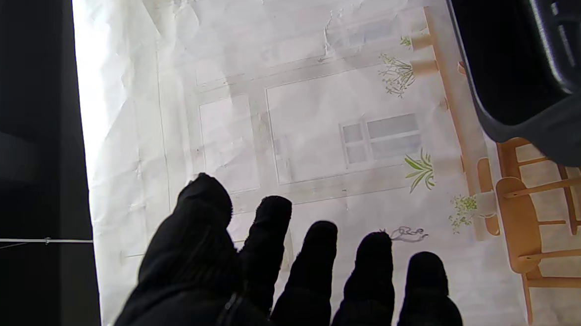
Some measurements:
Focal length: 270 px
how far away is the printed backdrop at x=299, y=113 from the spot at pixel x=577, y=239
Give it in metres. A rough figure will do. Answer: Around 0.57 m, point to point.
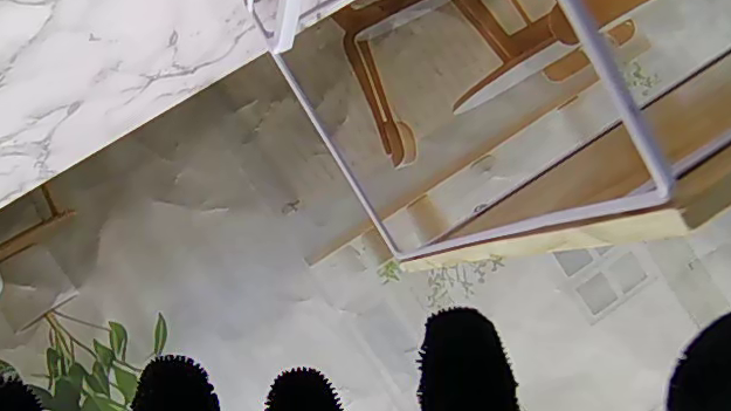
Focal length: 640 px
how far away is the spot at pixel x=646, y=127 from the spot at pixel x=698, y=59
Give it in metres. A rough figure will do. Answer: Around 0.77 m, point to point.
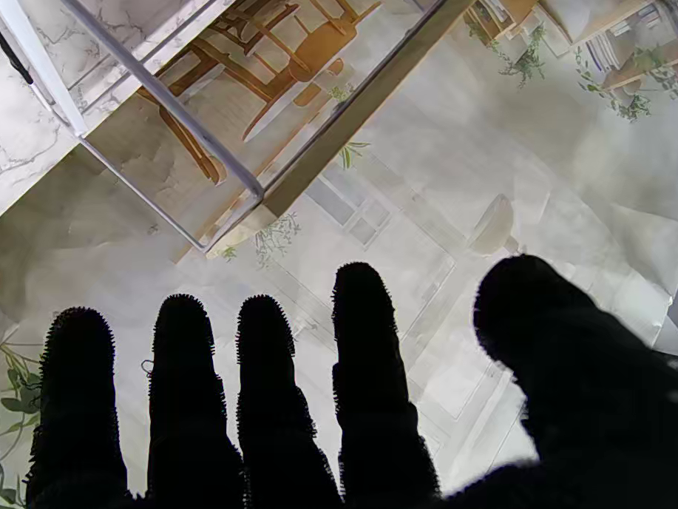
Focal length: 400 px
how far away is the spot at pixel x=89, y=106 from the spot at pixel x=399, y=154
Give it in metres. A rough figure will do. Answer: Around 0.53 m, point to point.
